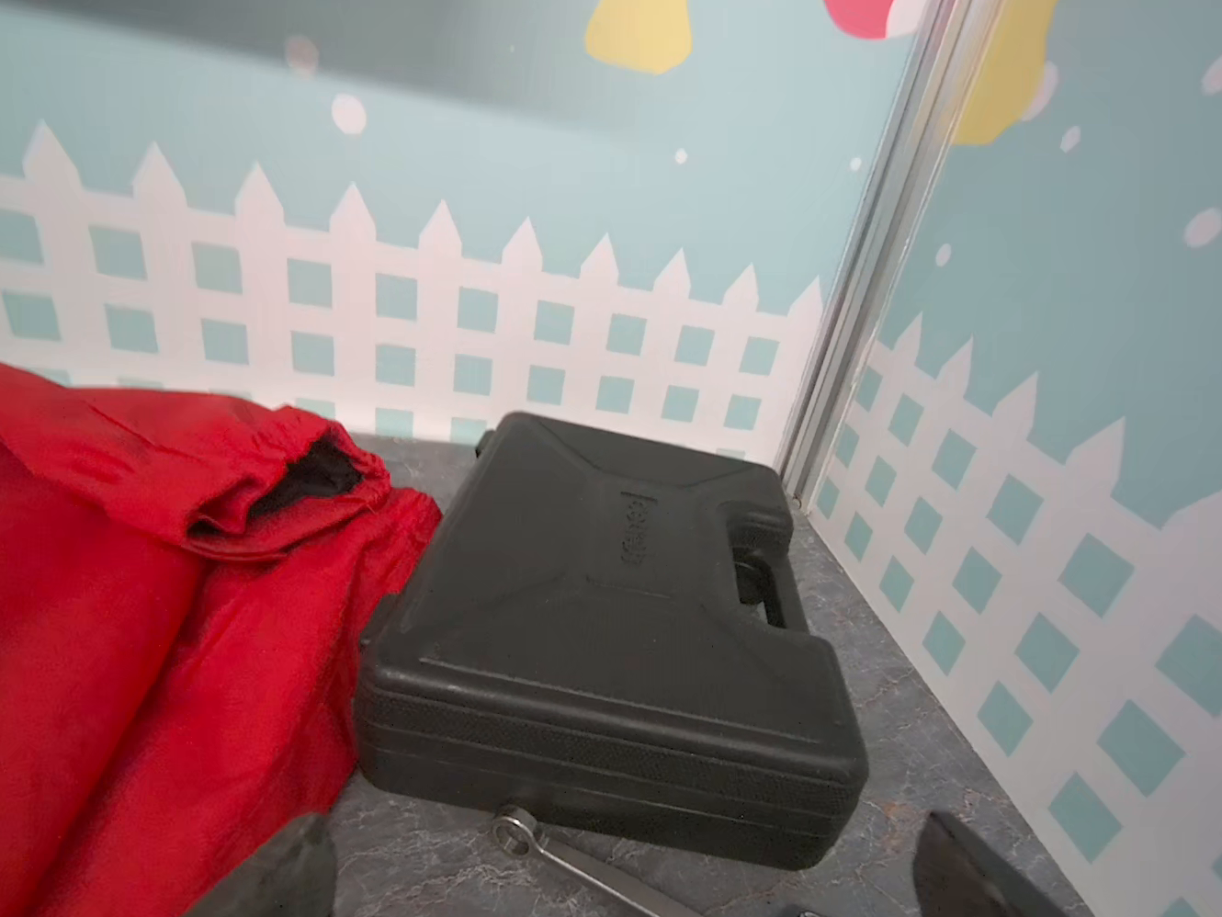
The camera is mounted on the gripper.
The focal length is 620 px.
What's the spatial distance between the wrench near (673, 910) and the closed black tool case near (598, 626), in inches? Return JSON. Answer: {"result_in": 3.9}
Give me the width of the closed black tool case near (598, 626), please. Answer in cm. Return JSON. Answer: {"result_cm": 18.2}
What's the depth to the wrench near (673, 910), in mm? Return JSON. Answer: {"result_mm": 220}
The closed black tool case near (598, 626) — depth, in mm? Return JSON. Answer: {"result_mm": 250}
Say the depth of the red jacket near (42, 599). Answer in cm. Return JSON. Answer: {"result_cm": 20.8}
